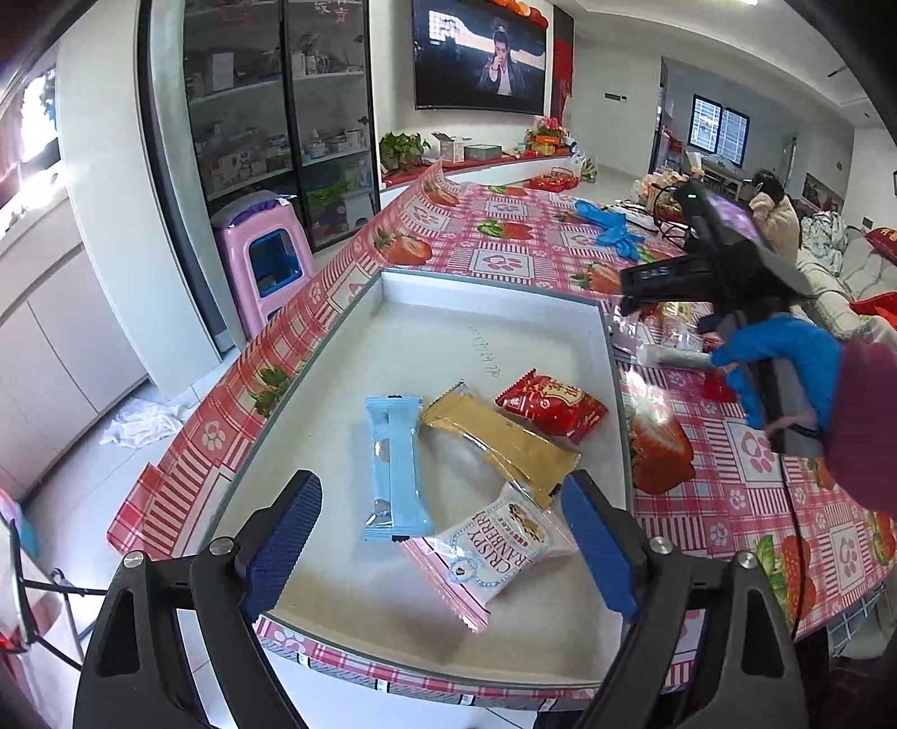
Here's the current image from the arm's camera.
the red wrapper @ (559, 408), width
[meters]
0.032 meters.
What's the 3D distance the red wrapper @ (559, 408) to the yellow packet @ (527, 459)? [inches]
1.5 inches.
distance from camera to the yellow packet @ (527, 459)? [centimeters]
19.0 centimeters.
